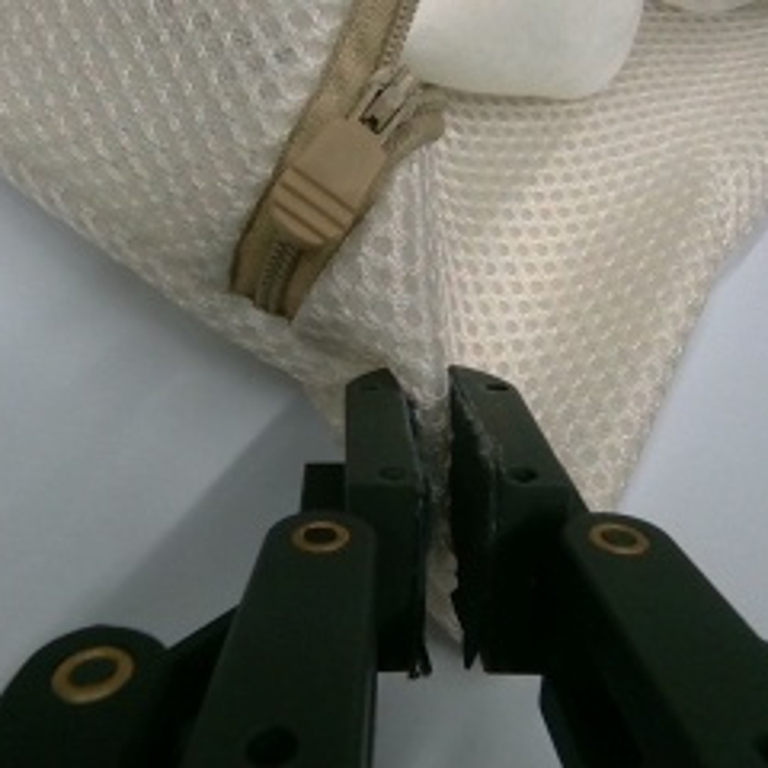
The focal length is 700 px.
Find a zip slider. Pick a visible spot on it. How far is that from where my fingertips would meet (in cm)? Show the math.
Where the fingertips would meet: pixel (424, 430), depth ≈ 11.4 cm
Zip slider: pixel (334, 171), depth ≈ 8.6 cm
Forward = object depth − fingertip depth = 8.6 − 11.4 = -2.8 cm
Right of the fingertips ≈ -1.3 cm
Down from the fingertips ≈ -3.4 cm
Total distance = √(forward² + right² + down²) = √((-2.8)² + (-1.3)² + (-3.4)²) = 4.6 cm
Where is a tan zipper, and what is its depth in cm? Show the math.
Position in the image: (372, 116)
Opposite edges: (277, 312), (399, 65)
Size in pixels = √((399 − 277)² + (312 − 65)²) = 275 px
Actual size ≈ 3.6 cm
Depth = focal length × actual size ÷ size in pixels = 700 × 3.6 ÷ 275 = 9.2 cm
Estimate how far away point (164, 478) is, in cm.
11.5
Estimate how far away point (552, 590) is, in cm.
7.2
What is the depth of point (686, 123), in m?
0.157
